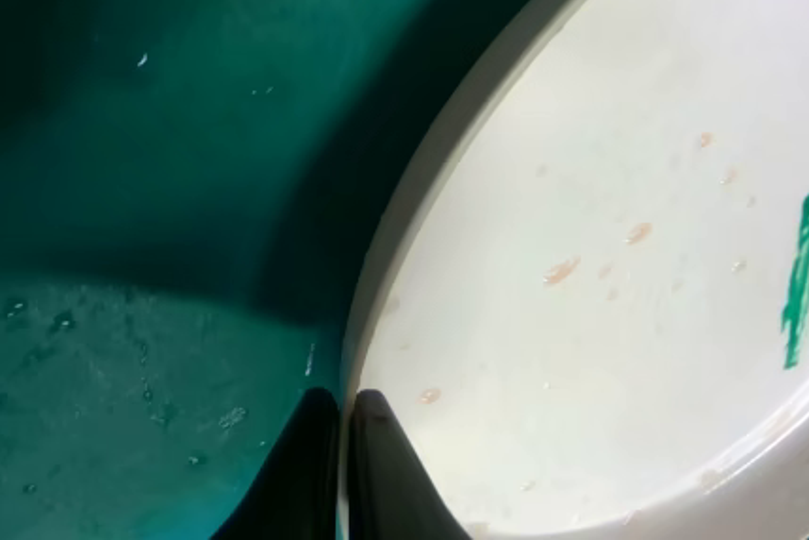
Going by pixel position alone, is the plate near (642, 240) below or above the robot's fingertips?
The plate near (642, 240) appears above the robot's fingertips in the frame.
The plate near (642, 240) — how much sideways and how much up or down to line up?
The sideways and vertical offset from the gripper's axis to the plate near (642, 240) is 6 cm to the right and 1 cm up.
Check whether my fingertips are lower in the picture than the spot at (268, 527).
No.
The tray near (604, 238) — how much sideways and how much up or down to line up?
The sideways and vertical offset from the gripper's axis to the tray near (604, 238) is 5 cm to the right and 1 cm up.
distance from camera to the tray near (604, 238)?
Seen from the camera, the tray near (604, 238) lies at a depth of 12 cm.
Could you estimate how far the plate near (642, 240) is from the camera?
From where the picture was taken, the plate near (642, 240) is about 12 cm away.
